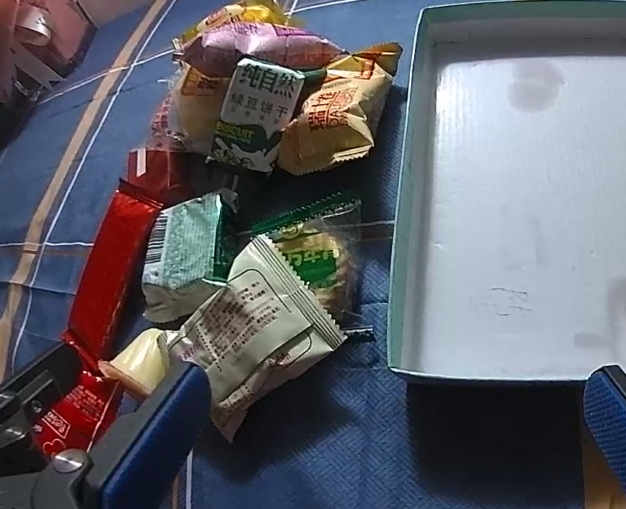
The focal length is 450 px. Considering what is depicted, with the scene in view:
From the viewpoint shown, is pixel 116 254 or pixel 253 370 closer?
pixel 253 370

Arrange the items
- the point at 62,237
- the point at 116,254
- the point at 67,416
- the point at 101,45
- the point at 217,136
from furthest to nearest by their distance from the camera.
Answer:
the point at 101,45
the point at 62,237
the point at 116,254
the point at 217,136
the point at 67,416

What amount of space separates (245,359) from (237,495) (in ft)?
0.234

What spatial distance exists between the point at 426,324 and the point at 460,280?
0.085ft

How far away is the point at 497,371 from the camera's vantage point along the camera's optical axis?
6.93 inches

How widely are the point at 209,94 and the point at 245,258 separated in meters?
0.130

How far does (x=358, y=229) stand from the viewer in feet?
0.741

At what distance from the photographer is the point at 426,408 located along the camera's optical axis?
0.597 ft

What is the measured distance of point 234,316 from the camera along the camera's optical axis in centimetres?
19.9

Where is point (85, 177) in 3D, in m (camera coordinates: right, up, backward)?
(-0.209, 0.066, -0.369)

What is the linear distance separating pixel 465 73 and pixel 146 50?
0.360 meters

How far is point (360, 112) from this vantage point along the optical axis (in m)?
0.224

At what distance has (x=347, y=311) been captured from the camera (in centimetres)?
21.2

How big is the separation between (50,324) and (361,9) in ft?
1.141

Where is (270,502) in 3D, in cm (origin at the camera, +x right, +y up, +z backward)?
(-2.4, -11.5, -18.8)

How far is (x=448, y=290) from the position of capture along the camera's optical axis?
200 millimetres

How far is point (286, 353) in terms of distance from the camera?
189mm

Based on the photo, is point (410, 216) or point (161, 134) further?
point (161, 134)

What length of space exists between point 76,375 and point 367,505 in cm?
13.1

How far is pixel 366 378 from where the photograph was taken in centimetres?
19.8

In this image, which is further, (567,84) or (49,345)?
(49,345)

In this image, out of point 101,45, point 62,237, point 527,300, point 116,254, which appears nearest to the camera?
point 527,300

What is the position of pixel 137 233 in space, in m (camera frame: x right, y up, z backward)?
(-0.110, 0.012, -0.266)
